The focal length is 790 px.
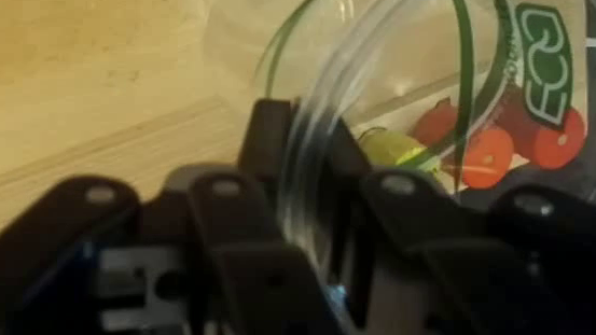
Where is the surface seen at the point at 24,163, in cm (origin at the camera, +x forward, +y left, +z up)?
(38.2, 13.7, 0.2)

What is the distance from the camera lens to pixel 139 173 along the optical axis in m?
0.416

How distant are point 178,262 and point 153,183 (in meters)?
0.309

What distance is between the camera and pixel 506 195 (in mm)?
136

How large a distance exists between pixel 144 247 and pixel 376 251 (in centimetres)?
3.7

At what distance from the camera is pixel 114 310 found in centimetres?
11.8

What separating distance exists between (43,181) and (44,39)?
0.245 feet

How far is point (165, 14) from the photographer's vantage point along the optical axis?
1.281 feet

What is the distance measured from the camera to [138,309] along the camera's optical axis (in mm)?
119

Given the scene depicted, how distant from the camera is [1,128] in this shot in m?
0.370

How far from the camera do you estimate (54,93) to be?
376mm

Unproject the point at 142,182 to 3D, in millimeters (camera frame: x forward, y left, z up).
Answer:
(419, 83, -8)

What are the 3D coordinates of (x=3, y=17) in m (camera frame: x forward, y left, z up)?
(0.351, 0.137, 0.070)

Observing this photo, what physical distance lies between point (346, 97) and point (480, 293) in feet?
0.201

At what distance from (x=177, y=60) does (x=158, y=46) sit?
0.51 inches

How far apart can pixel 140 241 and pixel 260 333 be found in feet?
0.111

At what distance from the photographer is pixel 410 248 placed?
11.7cm

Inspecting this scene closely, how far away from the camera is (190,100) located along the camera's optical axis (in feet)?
1.362
